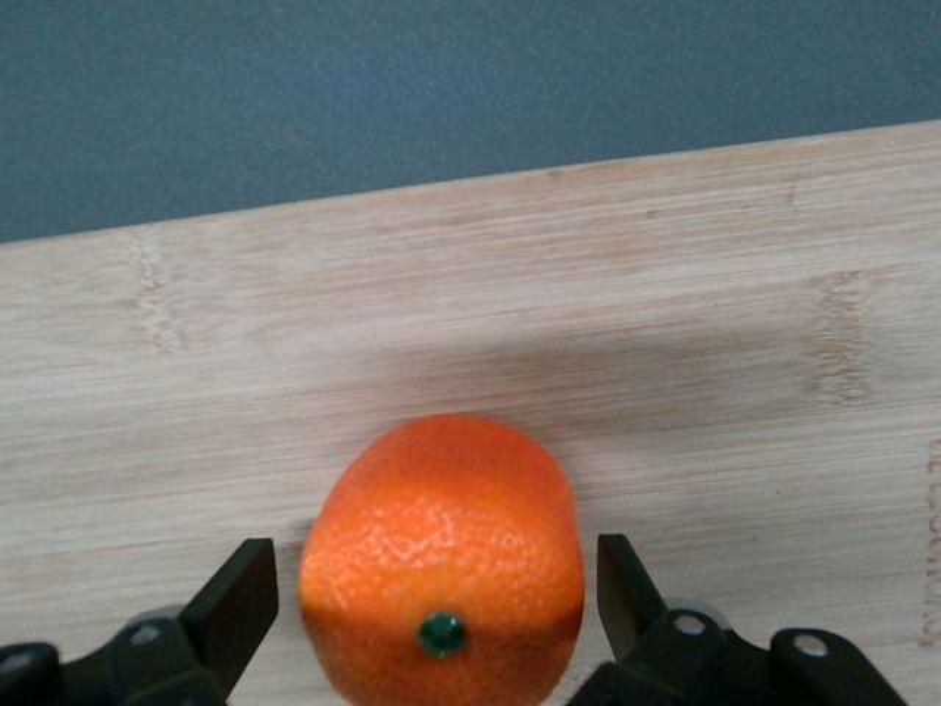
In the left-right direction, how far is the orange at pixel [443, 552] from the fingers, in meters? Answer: right 0.004
